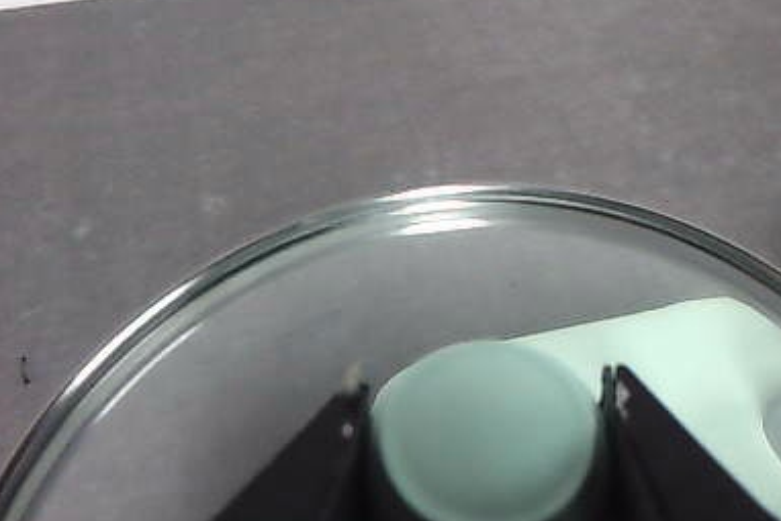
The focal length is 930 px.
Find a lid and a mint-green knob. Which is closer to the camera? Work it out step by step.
Lid: pixel (583, 285), depth ~ 18.6 cm
Mint-green knob: pixel (487, 472), depth ~ 10.6 cm
Compare the depths: 10.6 < 18.6
Closer to the camera: mint-green knob
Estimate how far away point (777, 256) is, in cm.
49.5
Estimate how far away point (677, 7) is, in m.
0.64
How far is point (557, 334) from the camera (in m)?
0.18
